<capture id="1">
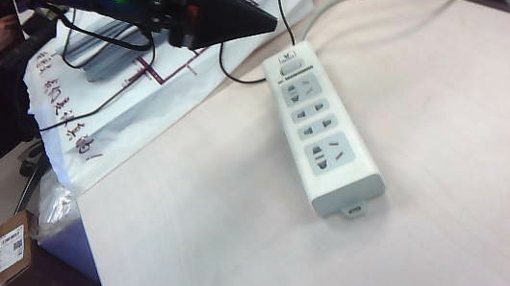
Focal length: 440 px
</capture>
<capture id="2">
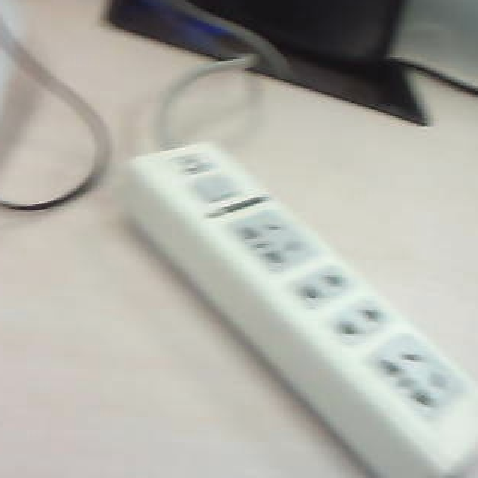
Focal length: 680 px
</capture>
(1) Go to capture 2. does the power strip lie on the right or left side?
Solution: Right
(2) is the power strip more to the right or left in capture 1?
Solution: Right
